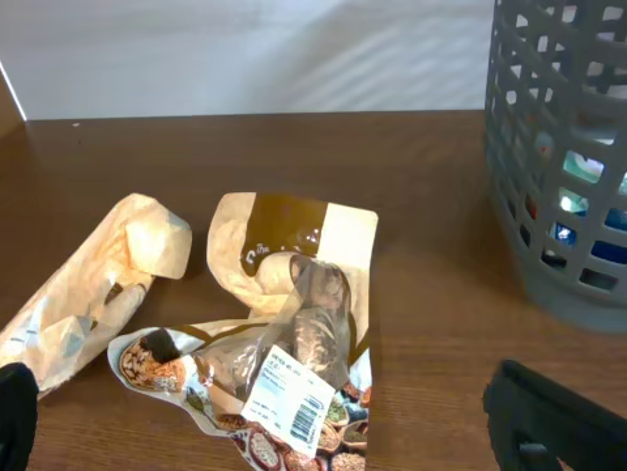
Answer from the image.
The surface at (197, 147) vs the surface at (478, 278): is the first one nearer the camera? no
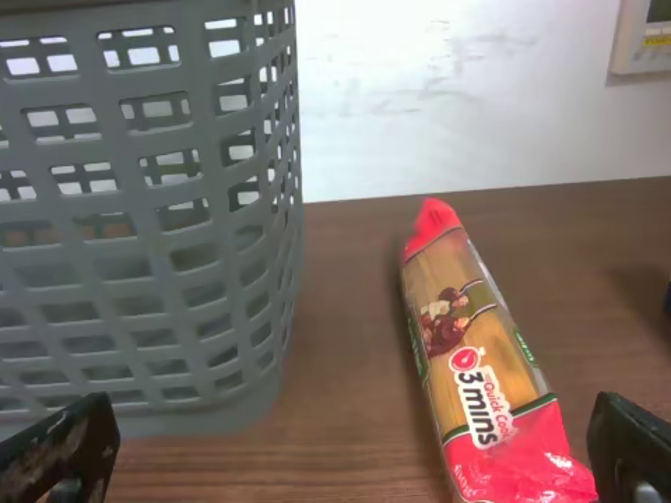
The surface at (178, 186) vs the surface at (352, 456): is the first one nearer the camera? yes
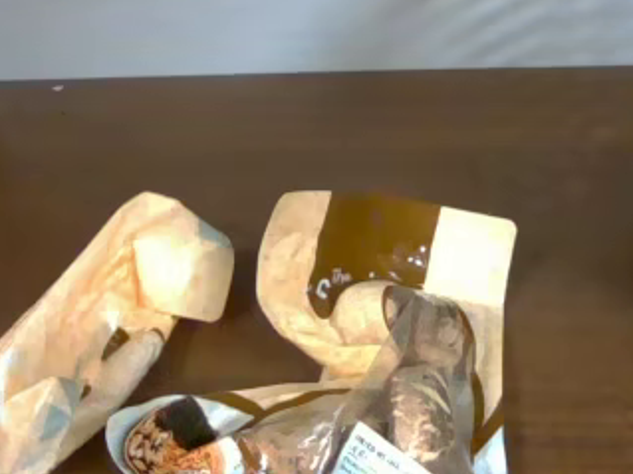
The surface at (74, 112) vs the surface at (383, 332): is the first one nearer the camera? no
